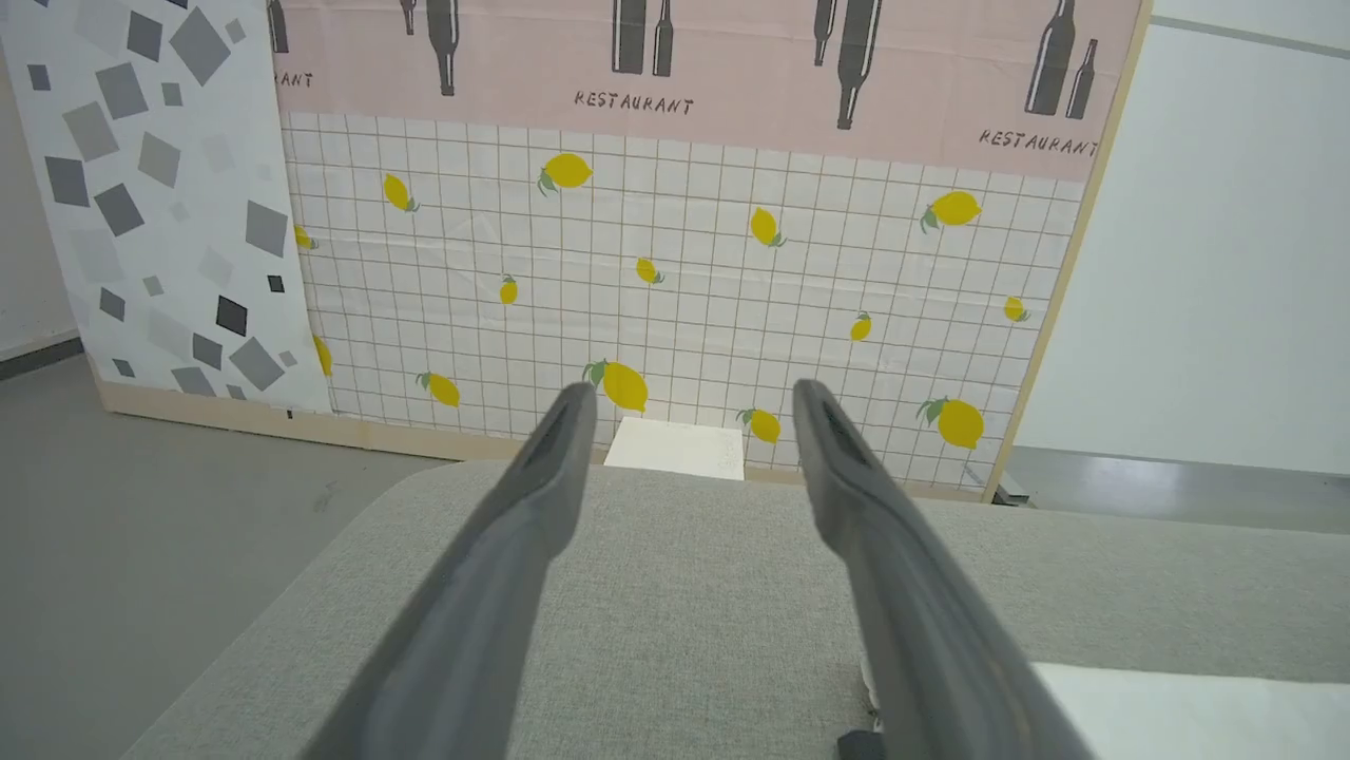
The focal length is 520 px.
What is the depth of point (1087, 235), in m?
0.934
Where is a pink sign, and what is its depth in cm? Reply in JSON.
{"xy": [953, 82], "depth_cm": 71.6}
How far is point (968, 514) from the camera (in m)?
0.393
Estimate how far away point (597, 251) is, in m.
0.847
